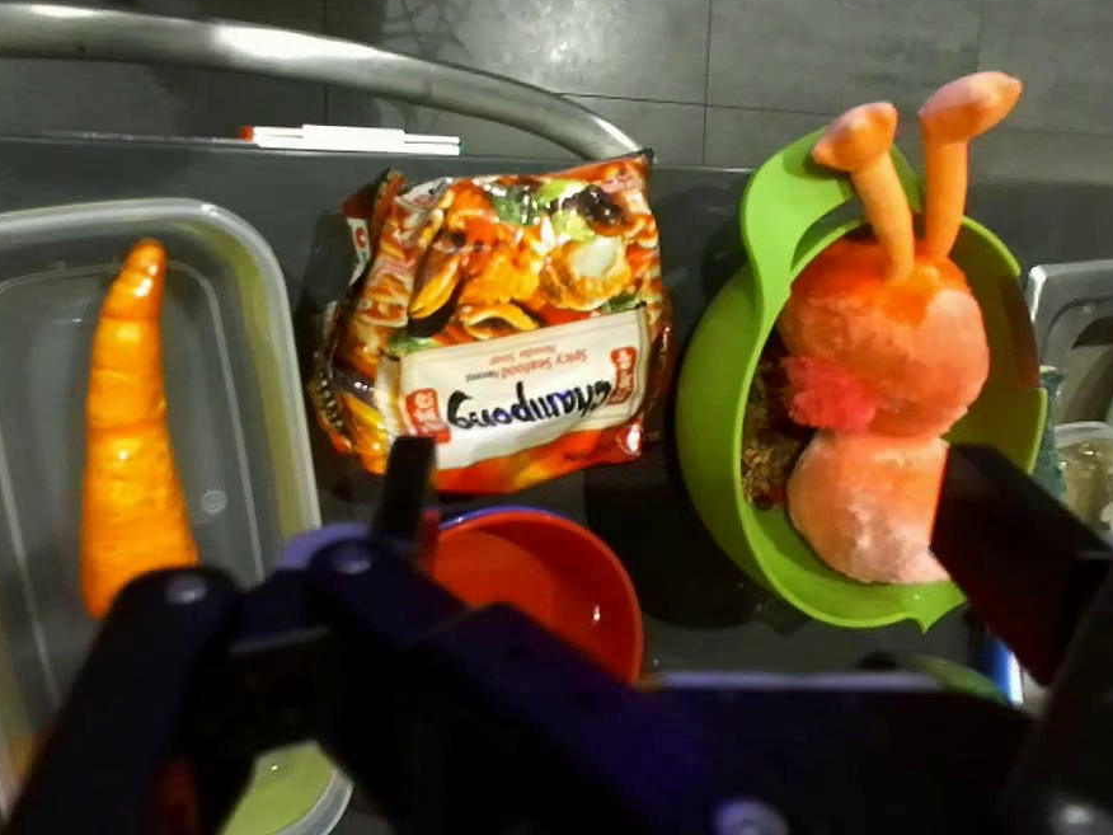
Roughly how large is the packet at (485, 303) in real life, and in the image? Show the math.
Real size ≈ 12.7 cm
Edge pixels: (476, 177), (499, 493)
Apparent size = √((499 − 476)² + (493 − 177)²) = 317 px
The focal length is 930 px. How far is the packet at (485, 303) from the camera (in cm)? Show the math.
Distance = focal length × real size / apparent size = 930 × 12.7 / 317 = 37.3 cm
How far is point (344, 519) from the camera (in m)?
0.395
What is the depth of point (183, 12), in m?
1.139
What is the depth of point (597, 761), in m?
0.076
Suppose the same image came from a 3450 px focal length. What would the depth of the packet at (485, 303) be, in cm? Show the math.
Distance = focal length × real size / apparent size = 3450 × 12.7 / 317 = 138.2 cm
